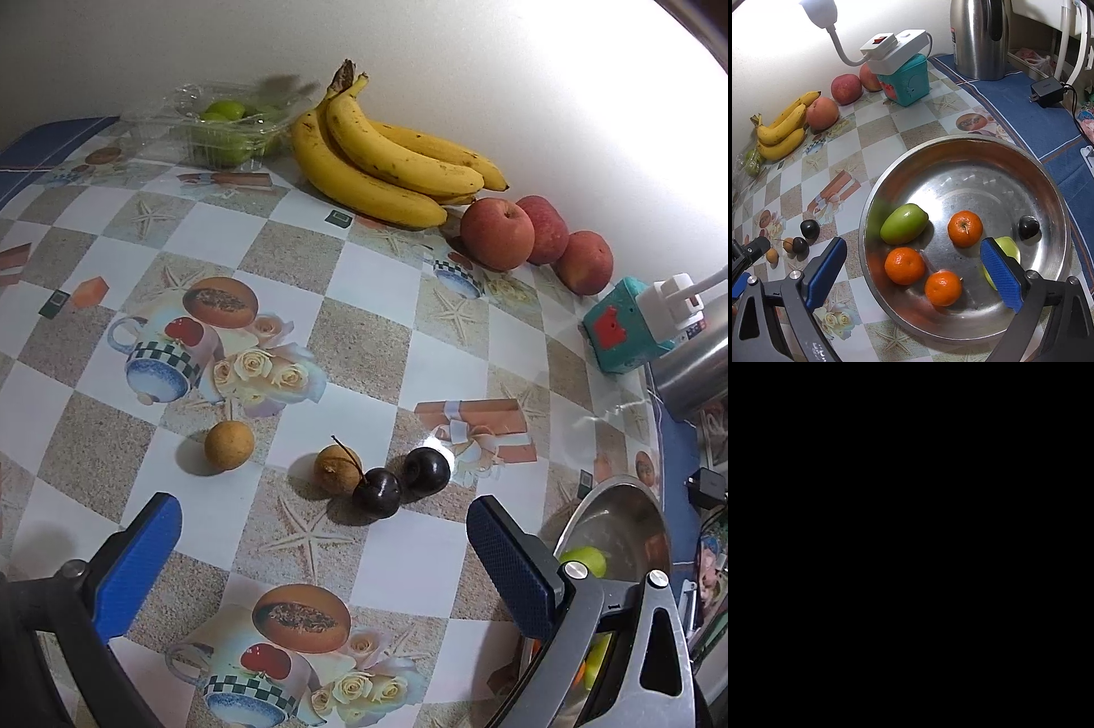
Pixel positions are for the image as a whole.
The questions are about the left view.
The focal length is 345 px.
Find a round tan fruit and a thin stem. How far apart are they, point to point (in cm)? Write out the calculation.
Round tan fruit: at (228, 445), depth ≈ 16.3 cm
Thin stem: at (347, 450), depth ≈ 16.6 cm
Difference in the image plane ≈ 5.8 cm
Depth difference = 16.6 − 16.3 = 0.3 cm
Total distance = √(difference in the image plane² + depth difference²) = √(5.8² + 0.3²) = 5.8 cm
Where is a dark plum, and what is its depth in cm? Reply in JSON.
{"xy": [426, 470], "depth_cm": 17.8}
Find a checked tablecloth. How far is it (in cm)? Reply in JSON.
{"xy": [354, 347], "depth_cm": 22.3}
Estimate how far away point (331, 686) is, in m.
0.139
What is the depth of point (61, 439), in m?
0.164
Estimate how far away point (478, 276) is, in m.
0.277
